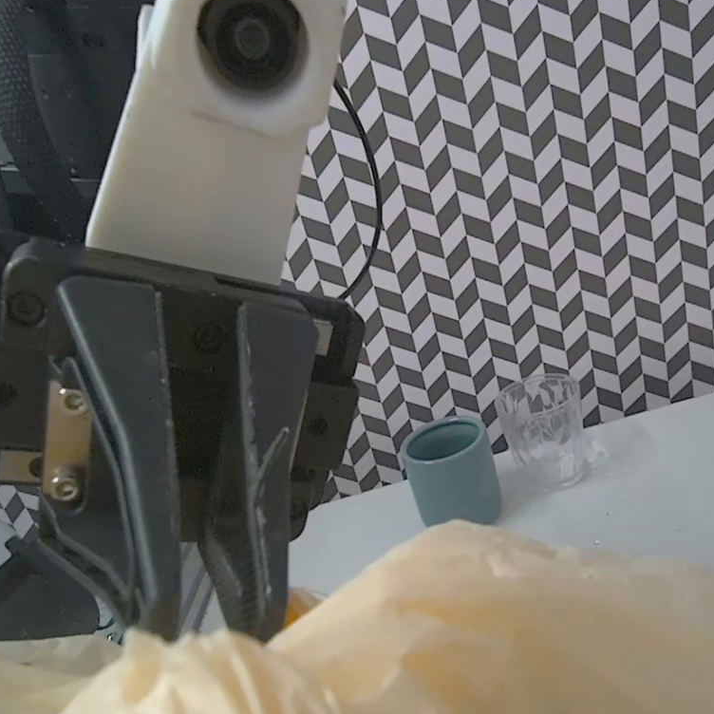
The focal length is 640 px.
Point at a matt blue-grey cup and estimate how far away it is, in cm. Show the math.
Location: (447, 458)
Edges: (410, 486), (493, 463)
Apparent span = √((493 − 410)² + (486 − 463)²) = 86 px
True span ≈ 7.3 cm
Depth = focal length × true span ÷ apparent span = 640 × 7.3 ÷ 86 = 54.3 cm
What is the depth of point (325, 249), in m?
0.635
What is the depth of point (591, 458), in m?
0.608
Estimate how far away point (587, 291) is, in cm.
64.5
